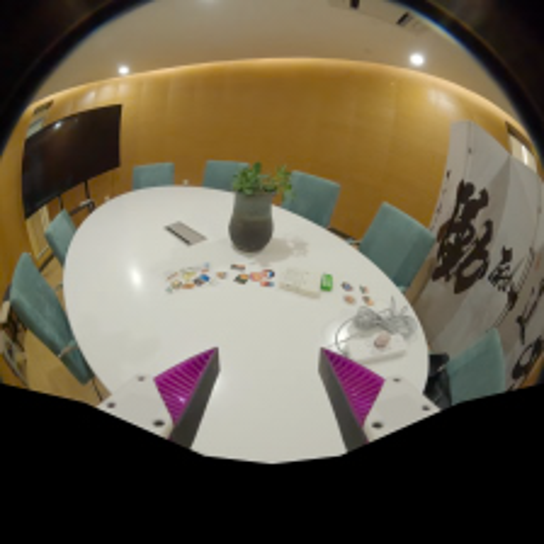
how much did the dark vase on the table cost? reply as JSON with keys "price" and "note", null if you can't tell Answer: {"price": null, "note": "can't tell the price from a photo"}
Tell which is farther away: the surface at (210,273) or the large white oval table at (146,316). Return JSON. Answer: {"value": "surface at (210,273)"}
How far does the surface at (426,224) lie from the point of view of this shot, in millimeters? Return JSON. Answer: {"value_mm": 2002}
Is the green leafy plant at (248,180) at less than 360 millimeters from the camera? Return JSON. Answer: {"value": false}
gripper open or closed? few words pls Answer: Open, jaws apart
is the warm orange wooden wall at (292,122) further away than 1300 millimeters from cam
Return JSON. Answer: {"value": true}
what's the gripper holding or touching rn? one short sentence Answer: The gripper isn't holding anything.
